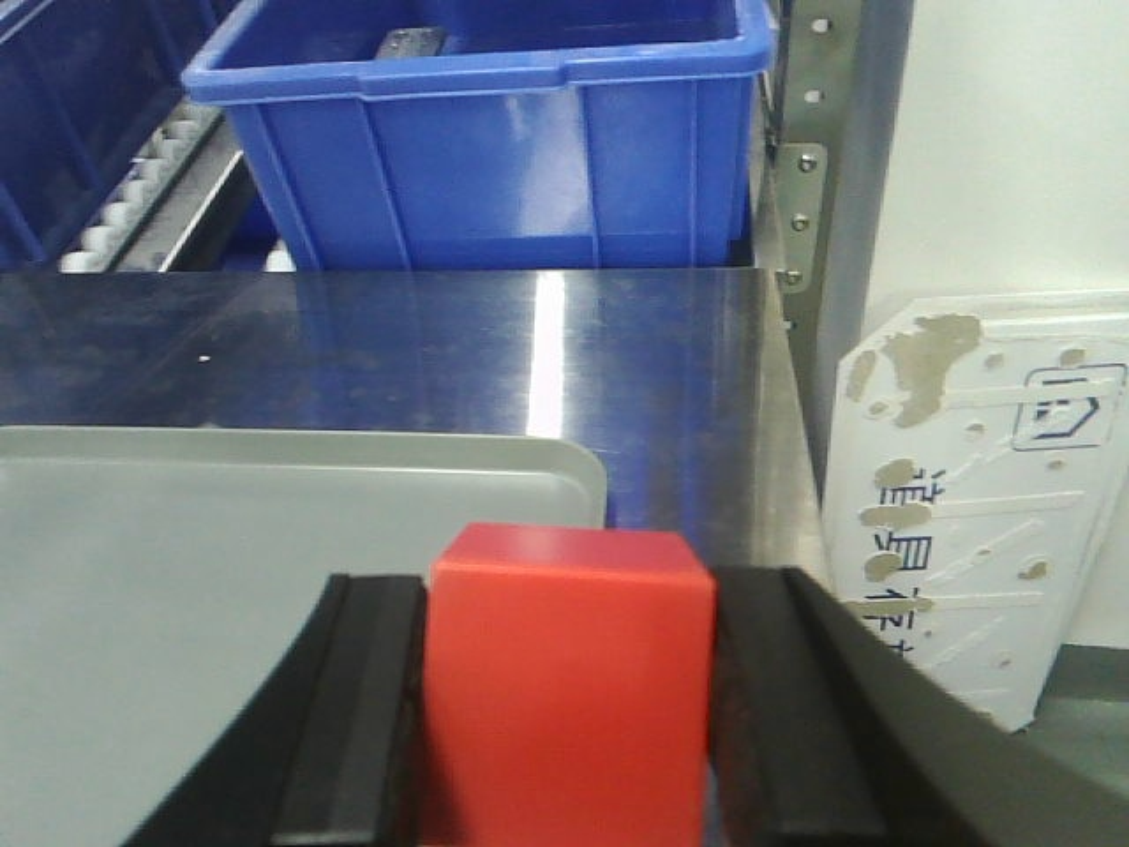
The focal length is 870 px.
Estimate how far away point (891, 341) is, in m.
0.823
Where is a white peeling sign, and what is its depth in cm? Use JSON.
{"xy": [979, 496], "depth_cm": 92.9}
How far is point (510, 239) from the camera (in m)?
0.580
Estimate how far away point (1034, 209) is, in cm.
75.2
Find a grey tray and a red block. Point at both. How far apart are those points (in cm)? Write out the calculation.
Grey tray: pixel (267, 549), depth ≈ 38.9 cm
Red block: pixel (565, 678), depth ≈ 9.9 cm
Gap in the image plane ≈ 13.7 cm
Depth gap = 38.9 − 9.9 = 29.0 cm
Straight-line distance = √(gap in the image plane² + depth gap²) = √(13.7² + 29.0²) = 32.1 cm
